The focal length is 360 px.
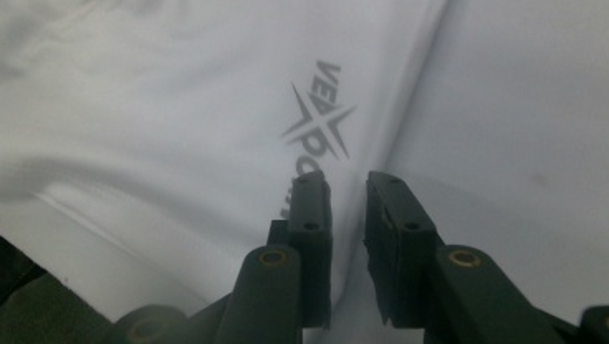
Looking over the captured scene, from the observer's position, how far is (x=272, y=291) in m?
0.060

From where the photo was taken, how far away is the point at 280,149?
5.52 inches

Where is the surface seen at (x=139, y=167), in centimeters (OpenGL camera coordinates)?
(-7.3, 0.2, -16.2)

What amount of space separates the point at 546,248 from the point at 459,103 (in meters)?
0.060

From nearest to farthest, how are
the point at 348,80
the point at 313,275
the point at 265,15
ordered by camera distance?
the point at 313,275 < the point at 348,80 < the point at 265,15

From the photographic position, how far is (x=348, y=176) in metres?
0.124

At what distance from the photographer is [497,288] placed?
0.059m

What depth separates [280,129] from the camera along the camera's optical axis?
14.4cm

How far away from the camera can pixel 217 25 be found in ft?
0.543

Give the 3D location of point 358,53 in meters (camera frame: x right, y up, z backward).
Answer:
(0.022, 0.047, -0.144)

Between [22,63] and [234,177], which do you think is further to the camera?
[22,63]

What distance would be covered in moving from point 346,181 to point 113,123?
0.118 meters

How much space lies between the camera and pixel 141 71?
0.578ft

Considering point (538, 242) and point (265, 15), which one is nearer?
point (538, 242)

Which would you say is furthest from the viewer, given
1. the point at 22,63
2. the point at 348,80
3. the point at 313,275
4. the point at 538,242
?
the point at 22,63

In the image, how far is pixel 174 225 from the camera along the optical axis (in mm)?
149

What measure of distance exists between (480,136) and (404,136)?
31 millimetres

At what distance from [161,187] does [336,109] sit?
0.082 metres

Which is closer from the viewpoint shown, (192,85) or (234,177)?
(234,177)

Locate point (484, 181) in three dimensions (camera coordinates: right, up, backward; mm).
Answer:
(65, -3, -129)

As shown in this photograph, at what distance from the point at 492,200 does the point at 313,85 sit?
80 mm

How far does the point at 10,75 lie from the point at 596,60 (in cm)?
27.3

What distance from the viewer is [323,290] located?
0.255 ft
